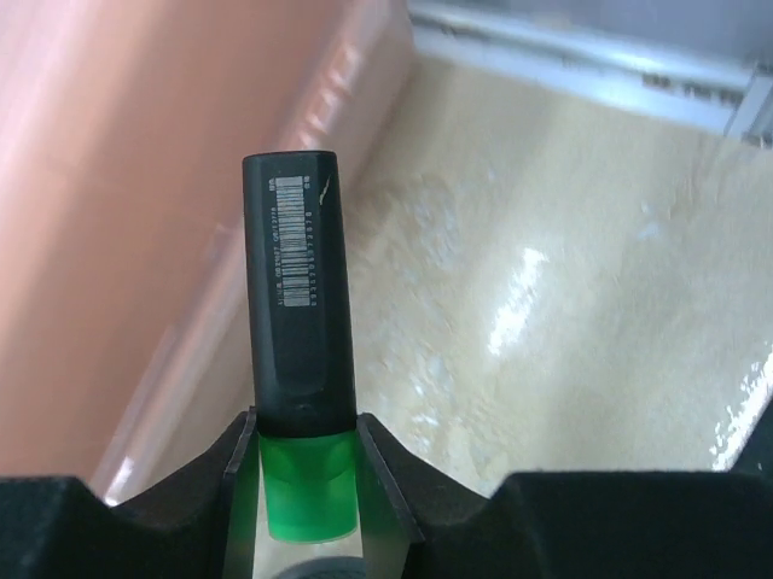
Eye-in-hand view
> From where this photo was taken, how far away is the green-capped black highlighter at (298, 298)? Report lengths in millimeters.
125
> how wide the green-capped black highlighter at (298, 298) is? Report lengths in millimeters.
24
